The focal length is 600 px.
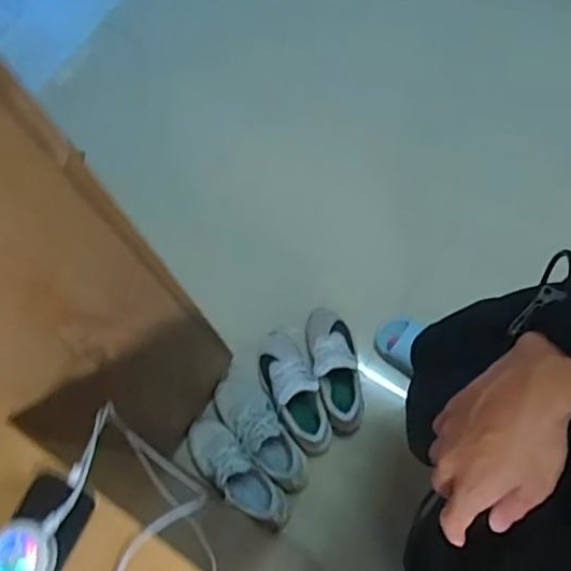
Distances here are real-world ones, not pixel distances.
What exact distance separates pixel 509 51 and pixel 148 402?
148.4 centimetres

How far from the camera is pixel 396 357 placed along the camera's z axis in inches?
52.11

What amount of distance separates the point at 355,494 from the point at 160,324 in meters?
0.828

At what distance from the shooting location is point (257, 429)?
1.233m

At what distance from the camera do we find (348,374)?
122.7cm

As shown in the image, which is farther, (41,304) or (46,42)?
(46,42)

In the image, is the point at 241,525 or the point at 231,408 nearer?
the point at 241,525

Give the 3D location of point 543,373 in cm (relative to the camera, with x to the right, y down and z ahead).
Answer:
(15.8, 5.4, 36.7)

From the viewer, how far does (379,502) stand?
144.3cm

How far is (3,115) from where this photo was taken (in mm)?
426

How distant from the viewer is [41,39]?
2.019 metres

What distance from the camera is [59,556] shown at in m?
0.585

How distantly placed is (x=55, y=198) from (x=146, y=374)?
71.7cm

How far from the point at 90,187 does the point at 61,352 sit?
0.211 meters

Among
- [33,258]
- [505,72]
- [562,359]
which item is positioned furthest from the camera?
[505,72]

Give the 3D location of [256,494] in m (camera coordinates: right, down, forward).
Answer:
(-0.058, 0.418, 1.219)

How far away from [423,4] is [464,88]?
292mm

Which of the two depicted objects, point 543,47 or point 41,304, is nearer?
point 41,304

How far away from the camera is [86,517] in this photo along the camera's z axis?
0.607 metres

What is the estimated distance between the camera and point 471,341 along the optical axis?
678 millimetres

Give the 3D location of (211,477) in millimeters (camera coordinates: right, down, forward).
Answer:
(-153, 396, 1250)

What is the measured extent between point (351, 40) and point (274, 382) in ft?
3.908

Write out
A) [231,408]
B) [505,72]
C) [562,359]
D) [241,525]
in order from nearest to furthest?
1. [562,359]
2. [241,525]
3. [231,408]
4. [505,72]
